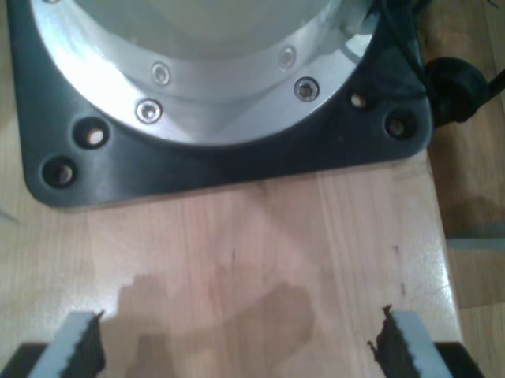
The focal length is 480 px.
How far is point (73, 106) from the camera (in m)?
0.171
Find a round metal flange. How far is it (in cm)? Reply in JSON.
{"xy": [197, 86], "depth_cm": 11.6}
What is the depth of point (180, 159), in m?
0.161
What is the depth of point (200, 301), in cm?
17.3
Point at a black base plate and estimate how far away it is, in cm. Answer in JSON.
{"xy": [228, 169], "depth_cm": 16.1}
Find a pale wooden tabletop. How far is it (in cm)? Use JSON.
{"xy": [237, 252], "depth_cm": 17.6}
